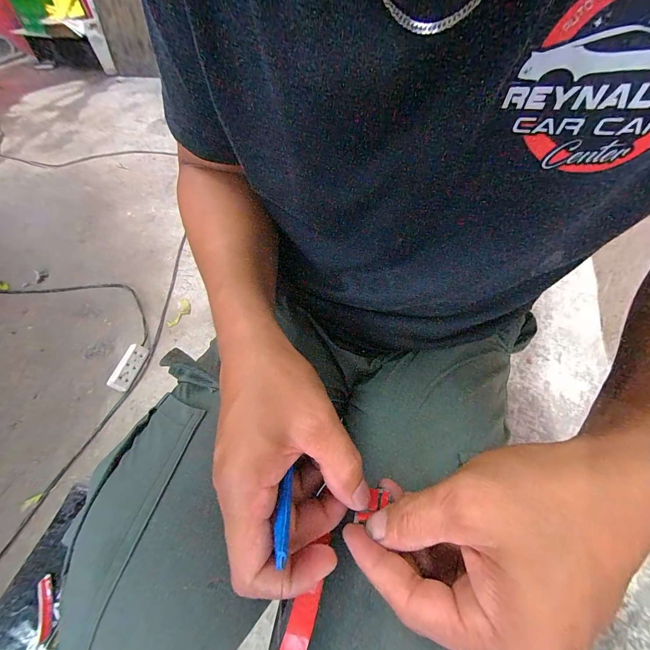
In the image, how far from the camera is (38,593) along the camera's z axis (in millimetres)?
486

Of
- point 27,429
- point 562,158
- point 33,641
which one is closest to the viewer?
point 562,158

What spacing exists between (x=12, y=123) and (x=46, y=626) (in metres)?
2.436

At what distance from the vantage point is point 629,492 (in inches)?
4.63

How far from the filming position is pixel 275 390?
162mm

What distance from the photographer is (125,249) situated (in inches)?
40.49

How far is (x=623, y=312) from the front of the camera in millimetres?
531

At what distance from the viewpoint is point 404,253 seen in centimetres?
30.3

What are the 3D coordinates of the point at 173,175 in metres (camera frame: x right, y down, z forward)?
(-0.660, -0.650, 1.324)

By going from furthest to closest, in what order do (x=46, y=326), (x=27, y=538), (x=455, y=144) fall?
(x=46, y=326) → (x=27, y=538) → (x=455, y=144)

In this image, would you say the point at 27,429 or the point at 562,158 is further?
the point at 27,429

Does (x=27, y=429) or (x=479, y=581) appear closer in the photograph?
(x=479, y=581)

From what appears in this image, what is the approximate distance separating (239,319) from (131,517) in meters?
0.129

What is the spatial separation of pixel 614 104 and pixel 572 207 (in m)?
0.106

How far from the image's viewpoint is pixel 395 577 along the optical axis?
13.9 centimetres

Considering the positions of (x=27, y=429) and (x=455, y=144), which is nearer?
(x=455, y=144)

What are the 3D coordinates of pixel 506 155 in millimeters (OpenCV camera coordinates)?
(145, -135, 242)

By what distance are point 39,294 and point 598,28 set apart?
3.920 feet

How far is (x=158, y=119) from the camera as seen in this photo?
5.381 feet

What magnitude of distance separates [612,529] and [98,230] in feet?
4.573

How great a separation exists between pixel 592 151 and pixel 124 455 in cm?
32.9

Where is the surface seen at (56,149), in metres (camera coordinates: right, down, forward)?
(-1.357, -0.890, 1.537)

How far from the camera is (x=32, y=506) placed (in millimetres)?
573
